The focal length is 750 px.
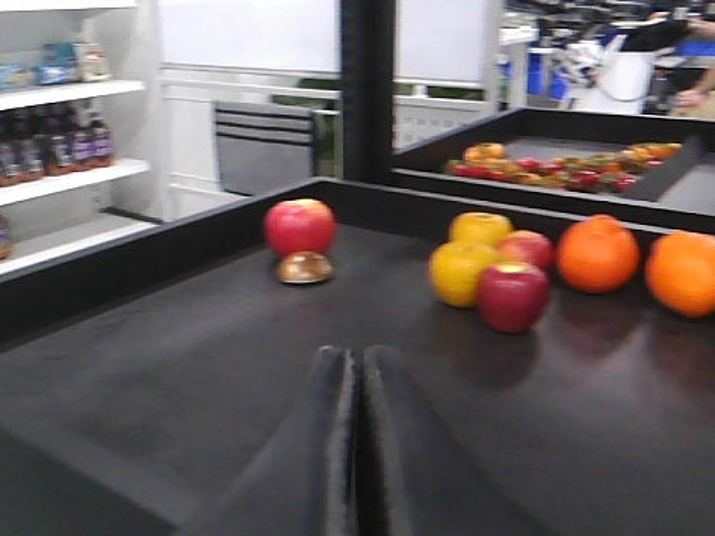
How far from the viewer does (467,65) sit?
1.753 meters

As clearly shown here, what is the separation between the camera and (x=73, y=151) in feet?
8.721

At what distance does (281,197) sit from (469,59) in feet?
2.675

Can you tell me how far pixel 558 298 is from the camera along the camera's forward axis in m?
0.913

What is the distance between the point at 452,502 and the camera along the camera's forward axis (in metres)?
0.076

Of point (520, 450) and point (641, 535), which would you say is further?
point (520, 450)

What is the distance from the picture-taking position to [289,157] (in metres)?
2.189

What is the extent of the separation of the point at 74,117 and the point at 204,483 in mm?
2435

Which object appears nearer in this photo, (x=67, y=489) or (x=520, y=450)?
(x=67, y=489)

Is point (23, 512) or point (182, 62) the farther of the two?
point (182, 62)

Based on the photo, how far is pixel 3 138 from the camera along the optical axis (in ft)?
8.395

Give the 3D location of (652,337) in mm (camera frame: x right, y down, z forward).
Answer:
(315, 74, 808)

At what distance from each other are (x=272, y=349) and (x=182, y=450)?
0.190 meters

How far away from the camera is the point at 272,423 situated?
661 mm

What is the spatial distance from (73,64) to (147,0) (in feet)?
1.200

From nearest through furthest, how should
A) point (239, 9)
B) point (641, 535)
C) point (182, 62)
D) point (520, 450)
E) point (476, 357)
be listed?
point (641, 535) → point (520, 450) → point (476, 357) → point (239, 9) → point (182, 62)

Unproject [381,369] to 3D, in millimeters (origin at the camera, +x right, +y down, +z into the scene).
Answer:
(4, 15, 110)

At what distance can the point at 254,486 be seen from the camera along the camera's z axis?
7.9cm

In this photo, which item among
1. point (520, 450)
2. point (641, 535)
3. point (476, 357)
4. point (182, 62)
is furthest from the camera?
point (182, 62)

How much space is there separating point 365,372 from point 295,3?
2080 millimetres

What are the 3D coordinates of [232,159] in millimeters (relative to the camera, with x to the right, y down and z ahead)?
(-398, -344, 2345)

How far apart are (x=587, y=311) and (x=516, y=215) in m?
0.206

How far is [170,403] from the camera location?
691 mm
